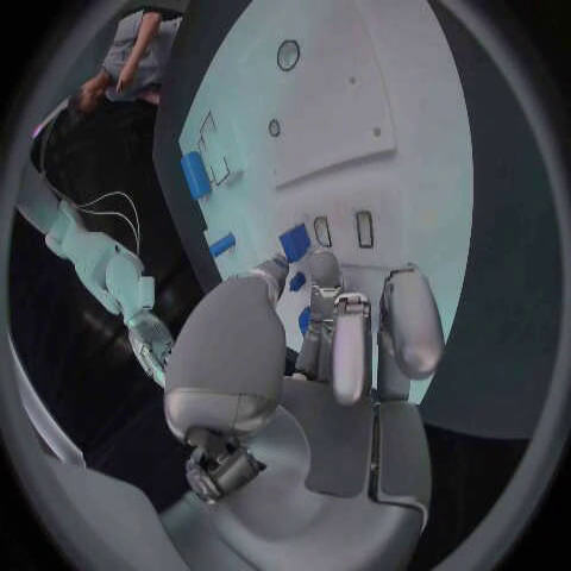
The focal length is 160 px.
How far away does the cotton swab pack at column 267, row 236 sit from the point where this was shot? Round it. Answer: I'd need a view that shows the cotton swab pack, and this one doesn't.
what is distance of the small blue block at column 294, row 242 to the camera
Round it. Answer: 5 inches.
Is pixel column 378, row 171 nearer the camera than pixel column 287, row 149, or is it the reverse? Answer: Pixel column 378, row 171.
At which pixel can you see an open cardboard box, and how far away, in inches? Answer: This photo doesn't show any open cardboard box.
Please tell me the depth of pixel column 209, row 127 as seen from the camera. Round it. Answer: 6 inches.
